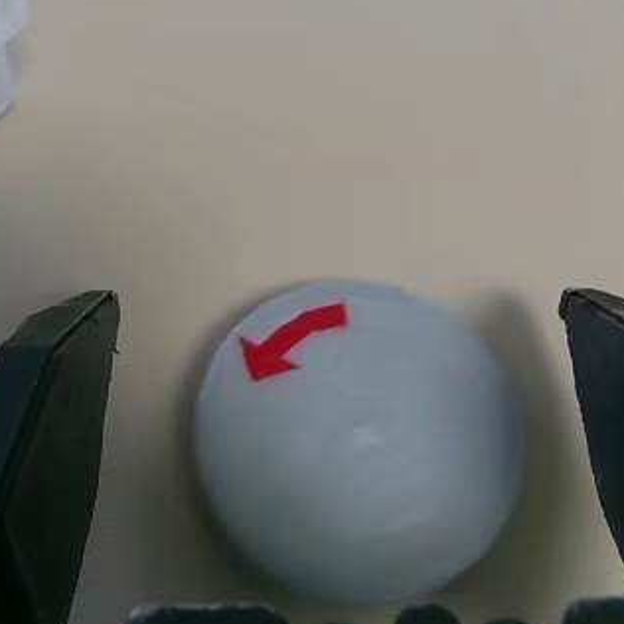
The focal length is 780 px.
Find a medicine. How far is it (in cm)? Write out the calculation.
Location: (358, 441)
Endpoints: (196, 443), (520, 443)
Size in pixels = 520 − 196 = 324 px
Real size ≈ 5.1 cm
Distance = focal length × real size ÷ size in pixels = 780 × 5.1 ÷ 324 = 12.3 cm
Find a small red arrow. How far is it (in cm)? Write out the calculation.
Location: (265, 358)
Endpoints: (245, 363), (347, 320)
Size in pixels = √((347 − 245)² + (363 − 320)²) = 111 px
Real size ≈ 1.8 cm
Distance = focal length × real size ÷ size in pixels = 780 × 1.8 ÷ 111 = 12.6 cm
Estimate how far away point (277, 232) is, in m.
0.141
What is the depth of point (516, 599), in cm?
11.7
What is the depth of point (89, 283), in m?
0.136
